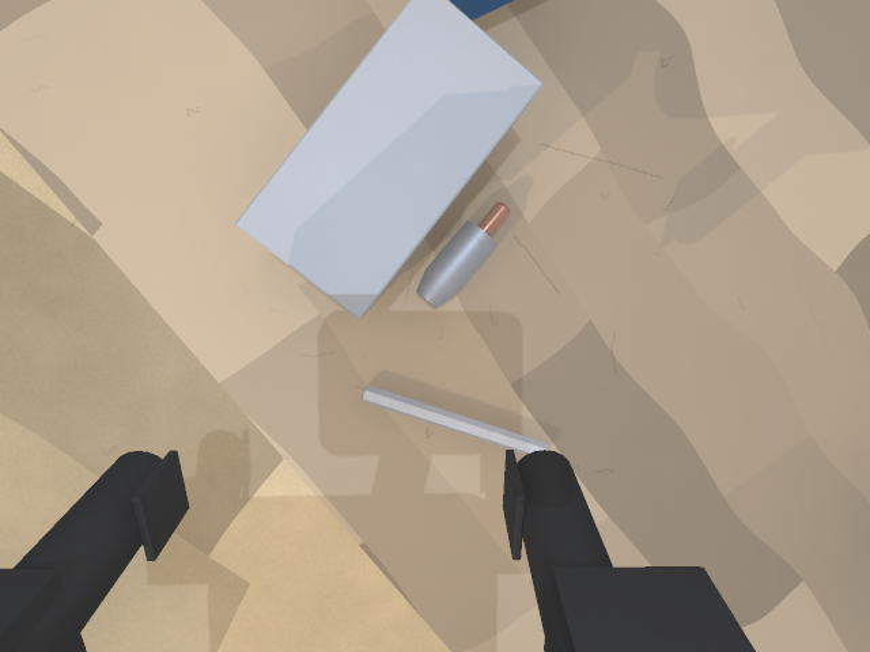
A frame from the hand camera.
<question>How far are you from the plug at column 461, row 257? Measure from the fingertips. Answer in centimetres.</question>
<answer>Around 7.1 centimetres.</answer>
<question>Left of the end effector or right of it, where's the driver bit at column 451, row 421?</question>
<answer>Right.</answer>
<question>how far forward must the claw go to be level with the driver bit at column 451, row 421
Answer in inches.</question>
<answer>Around 1.8 inches.</answer>
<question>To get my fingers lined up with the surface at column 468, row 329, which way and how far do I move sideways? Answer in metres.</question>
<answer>0.031 metres right.</answer>
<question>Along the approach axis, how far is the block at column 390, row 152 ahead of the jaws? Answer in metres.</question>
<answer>Around 0.038 metres.</answer>
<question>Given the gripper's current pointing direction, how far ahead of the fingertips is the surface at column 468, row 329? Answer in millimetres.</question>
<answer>Around 59 millimetres.</answer>
